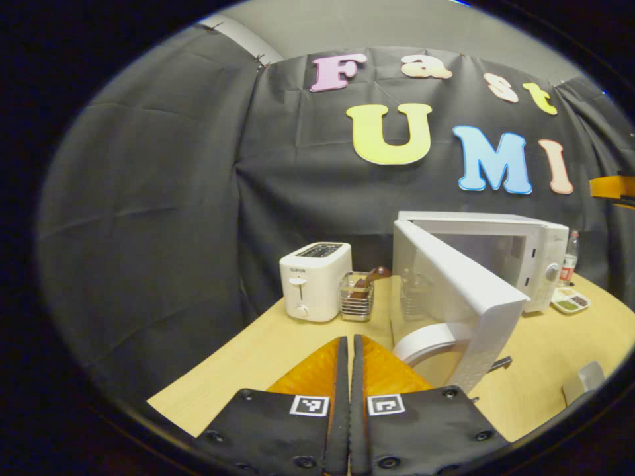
- Find the distance between the spot at pixel x=268, y=227 and the camera. Reply in plain English.
- Around 34.5 inches.
- Estimate the camera's range to the spot at pixel x=368, y=144. Reply in plain English.
- I'd say 28.4 inches.
- What depth does the camera see the spot at pixel x=465, y=201 at? Reply in plain English.
- Approximately 25.3 inches.
- What's the range from the camera to the spot at pixel x=371, y=139? Reply in plain English.
- About 28.2 inches from the camera.
- If I'm looking through this camera, how far away is the spot at pixel x=307, y=398? Reply in plain English.
- Around 2.6 inches.
- distance from camera to the spot at pixel x=495, y=328? Reply in plain English.
- 3.2 inches from the camera.
